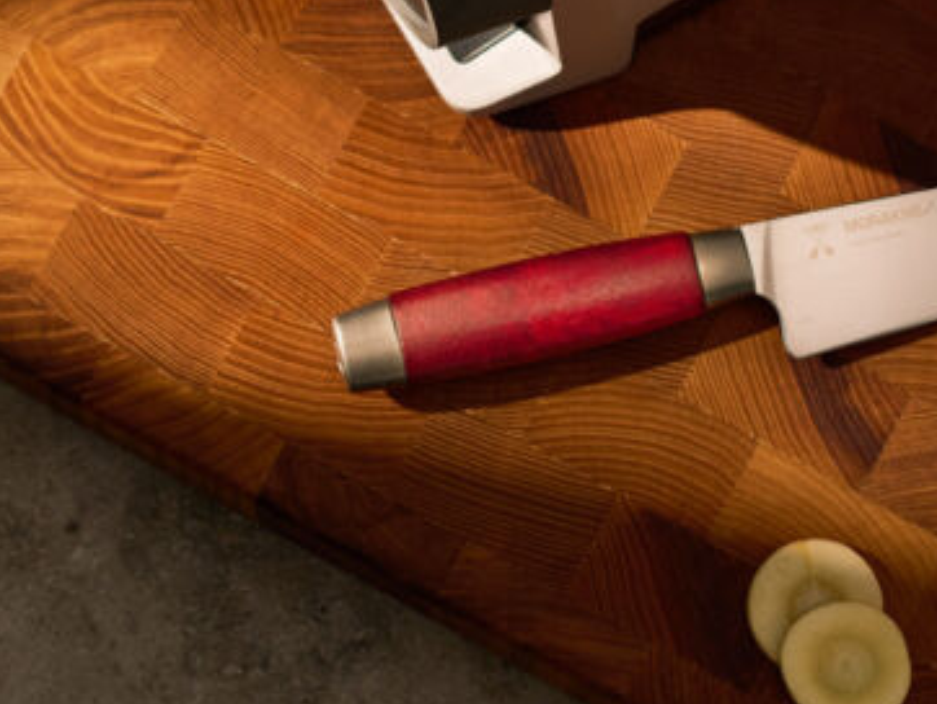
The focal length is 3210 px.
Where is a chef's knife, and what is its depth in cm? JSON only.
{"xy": [788, 265], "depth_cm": 88.7}
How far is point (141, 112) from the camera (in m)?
0.910
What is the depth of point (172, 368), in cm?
89.8
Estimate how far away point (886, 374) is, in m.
0.903
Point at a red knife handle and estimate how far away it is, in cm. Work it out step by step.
Pixel: (539, 309)
Endpoints: (345, 353), (700, 273)
Size in the image = sqrt((700 - 345)^2 + (353 - 273)^2) = 364 px
Physical size: about 10.0 cm
Distance = focal length * physical size / size in the image = 3210 * 10.0 / 364 = 88.2 cm
